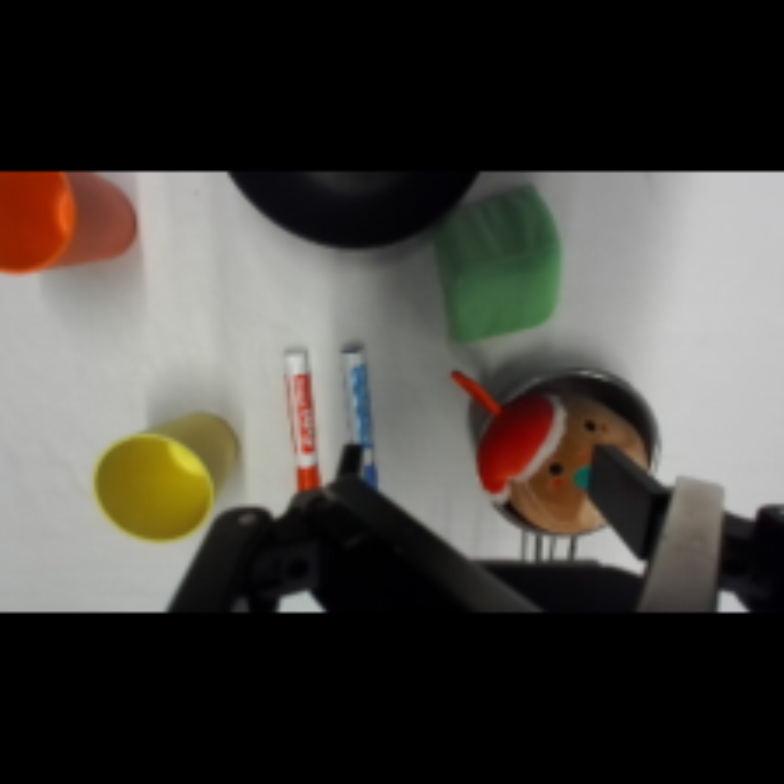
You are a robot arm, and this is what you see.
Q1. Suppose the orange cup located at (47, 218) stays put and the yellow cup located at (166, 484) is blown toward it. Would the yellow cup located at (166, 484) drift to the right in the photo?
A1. No.

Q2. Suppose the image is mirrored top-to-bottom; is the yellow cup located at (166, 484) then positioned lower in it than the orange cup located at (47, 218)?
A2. No.

